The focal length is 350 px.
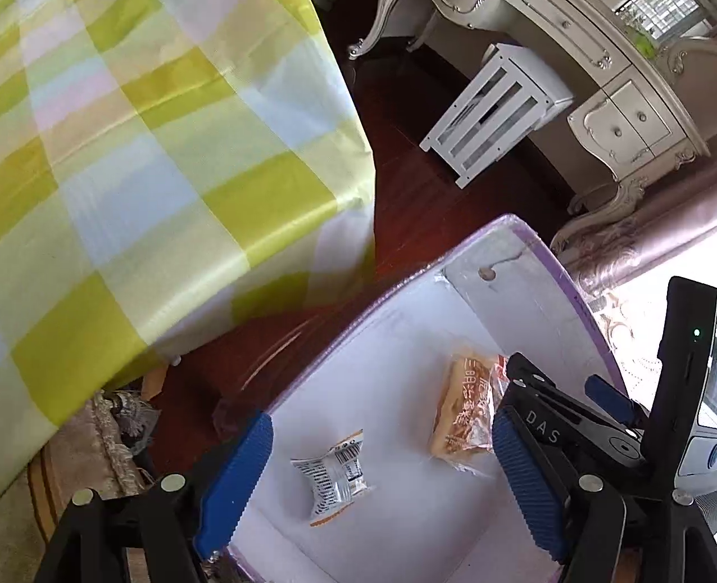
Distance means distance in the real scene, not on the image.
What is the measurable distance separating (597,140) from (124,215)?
1217 mm

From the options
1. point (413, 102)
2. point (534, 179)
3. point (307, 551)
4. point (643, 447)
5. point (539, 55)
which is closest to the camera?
point (643, 447)

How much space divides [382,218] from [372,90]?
25.38 inches

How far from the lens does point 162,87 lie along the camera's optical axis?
144 mm

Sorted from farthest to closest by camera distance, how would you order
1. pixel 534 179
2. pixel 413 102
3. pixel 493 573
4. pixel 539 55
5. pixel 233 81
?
pixel 534 179, pixel 413 102, pixel 539 55, pixel 493 573, pixel 233 81

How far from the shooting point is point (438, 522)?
0.25 meters

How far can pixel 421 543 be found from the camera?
0.768 feet

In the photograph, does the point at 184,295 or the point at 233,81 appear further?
the point at 233,81

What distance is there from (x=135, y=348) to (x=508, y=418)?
0.430 ft

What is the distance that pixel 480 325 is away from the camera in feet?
1.13

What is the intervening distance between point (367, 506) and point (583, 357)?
239 millimetres

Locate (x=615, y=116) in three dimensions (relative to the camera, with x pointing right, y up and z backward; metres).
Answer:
(0.775, 0.573, -0.753)

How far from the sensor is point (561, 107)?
2.589 ft

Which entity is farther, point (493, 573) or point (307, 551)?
point (493, 573)

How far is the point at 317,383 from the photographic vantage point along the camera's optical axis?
256 millimetres

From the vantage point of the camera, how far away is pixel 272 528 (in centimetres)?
19.5

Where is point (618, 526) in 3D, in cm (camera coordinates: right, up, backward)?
(5.4, -4.8, -4.4)

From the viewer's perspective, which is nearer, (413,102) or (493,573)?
(493,573)

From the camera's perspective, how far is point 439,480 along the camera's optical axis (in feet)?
0.86

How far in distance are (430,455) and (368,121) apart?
1133 millimetres

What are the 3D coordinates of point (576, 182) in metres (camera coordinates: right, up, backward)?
(1.026, 0.552, -1.368)

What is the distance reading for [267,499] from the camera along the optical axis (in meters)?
0.20

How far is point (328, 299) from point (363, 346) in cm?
7.1
